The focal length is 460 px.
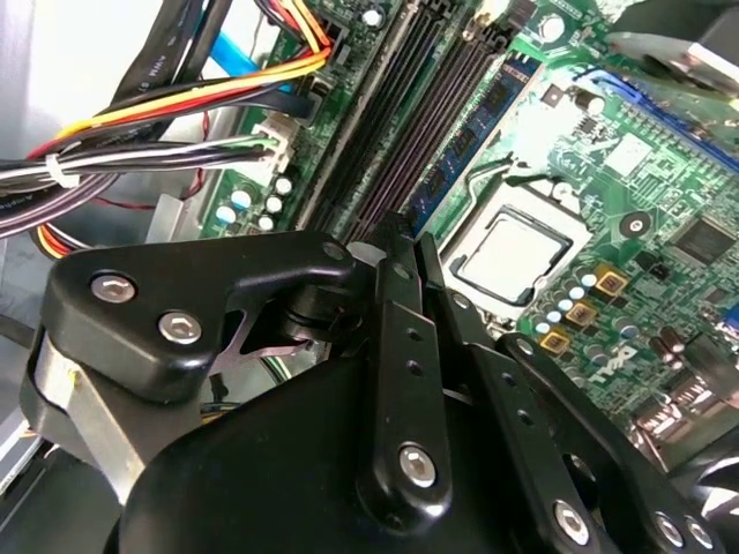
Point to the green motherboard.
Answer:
(648, 172)

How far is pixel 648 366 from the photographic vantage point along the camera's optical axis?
0.735 feet

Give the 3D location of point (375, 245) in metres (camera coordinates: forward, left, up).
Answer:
(0.153, -0.003, 0.009)

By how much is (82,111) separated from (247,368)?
0.474ft

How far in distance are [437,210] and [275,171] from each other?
0.058m

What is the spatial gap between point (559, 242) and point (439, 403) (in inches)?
5.09

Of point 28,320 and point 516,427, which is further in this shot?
point 28,320

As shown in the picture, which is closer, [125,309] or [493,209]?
[125,309]

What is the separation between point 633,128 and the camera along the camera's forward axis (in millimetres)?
166

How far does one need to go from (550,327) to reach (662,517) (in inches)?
5.19

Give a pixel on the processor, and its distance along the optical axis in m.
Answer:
(507, 247), 0.187 m

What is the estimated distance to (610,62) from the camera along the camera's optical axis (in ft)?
0.507

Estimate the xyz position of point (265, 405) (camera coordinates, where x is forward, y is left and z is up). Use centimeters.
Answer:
(7.2, 1.6, -2.1)

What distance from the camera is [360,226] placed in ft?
0.608

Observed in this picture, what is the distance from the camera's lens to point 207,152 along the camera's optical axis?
13.5 centimetres

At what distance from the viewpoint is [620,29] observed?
0.121m

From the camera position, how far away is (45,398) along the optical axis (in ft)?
0.263

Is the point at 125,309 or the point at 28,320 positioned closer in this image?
the point at 125,309

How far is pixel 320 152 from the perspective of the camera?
175 millimetres
